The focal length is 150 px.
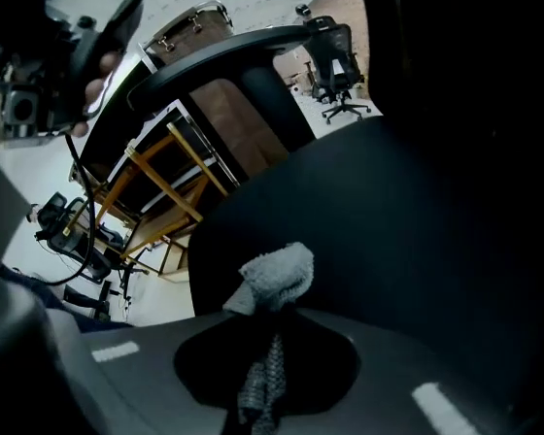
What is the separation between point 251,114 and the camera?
2.014 feet

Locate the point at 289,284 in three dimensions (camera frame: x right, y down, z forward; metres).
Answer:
(0.012, 0.047, 0.097)

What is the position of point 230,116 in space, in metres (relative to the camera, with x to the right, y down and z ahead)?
(-0.186, -0.465, 0.596)

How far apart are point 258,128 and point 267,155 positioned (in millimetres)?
151

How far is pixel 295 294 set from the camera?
0.318 feet

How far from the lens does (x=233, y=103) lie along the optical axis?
1.858 feet

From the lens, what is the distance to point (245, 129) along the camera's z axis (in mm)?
654

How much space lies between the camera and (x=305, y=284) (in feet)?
0.327

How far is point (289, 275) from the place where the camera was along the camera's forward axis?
9.8 cm

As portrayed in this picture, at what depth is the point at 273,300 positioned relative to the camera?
3.64 inches

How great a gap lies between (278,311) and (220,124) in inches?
29.16

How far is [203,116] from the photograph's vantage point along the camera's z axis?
0.552 metres

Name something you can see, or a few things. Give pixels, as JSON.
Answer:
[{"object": "grey cloth", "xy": [274, 272]}, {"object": "dark seat", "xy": [398, 216]}]
